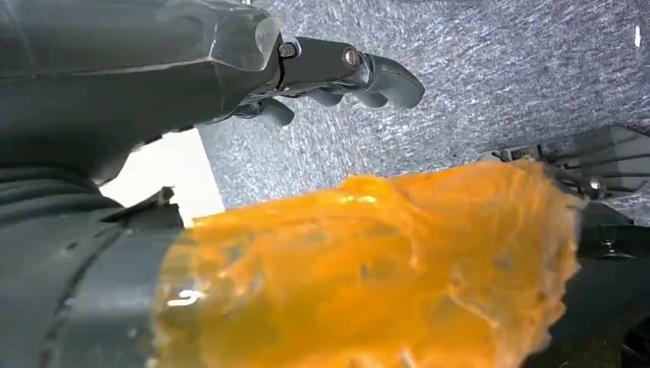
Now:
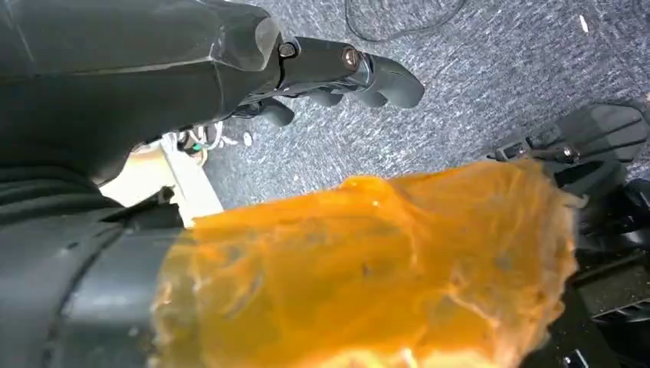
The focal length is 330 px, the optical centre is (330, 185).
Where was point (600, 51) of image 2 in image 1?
[643, 72]
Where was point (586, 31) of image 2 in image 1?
[637, 45]
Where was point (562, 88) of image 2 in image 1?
[590, 101]
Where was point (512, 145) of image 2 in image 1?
[520, 148]
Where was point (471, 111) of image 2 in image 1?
[488, 102]
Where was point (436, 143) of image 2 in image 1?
[442, 127]
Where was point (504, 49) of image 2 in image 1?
[543, 44]
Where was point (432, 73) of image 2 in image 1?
[458, 50]
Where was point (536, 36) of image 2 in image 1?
[582, 37]
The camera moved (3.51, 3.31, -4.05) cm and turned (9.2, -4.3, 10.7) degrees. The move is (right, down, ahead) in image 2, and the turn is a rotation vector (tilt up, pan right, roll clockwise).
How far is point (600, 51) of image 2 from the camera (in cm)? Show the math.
In image 1: (643, 72)
Lens distortion: small
Without the rotation = (643, 72) rotated by (-9.2, 4.3, -10.7) degrees = (651, 64)
Disparity in x = 651 − 600 = 51 px
Pixels from centre = 651 − 330 = 321 px
Depth = (focal length × move right − pixels from centre × move ahead) ÷ disparity = (330 × 3.51 − 321 × (-4.05)) ÷ 51 = (1158.3 − (-1300.05)) ÷ 51 = 2458.35 ÷ 51 = 48.2 cm
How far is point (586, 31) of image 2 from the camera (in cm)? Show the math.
In image 1: (637, 45)
Lens distortion: small
Without the rotation = (637, 45) rotated by (-9.2, 4.3, -10.7) degrees = (635, 41)
Disparity in x = 635 − 586 = 49 px
Pixels from centre = 635 − 330 = 305 px
Depth = (focal length × move right − pixels from centre × move ahead) ÷ disparity = (330 × 3.51 − 305 × (-4.05)) ÷ 49 = (1158.3 − (-1235.25)) ÷ 49 = 2393.55 ÷ 49 = 48.8 cm
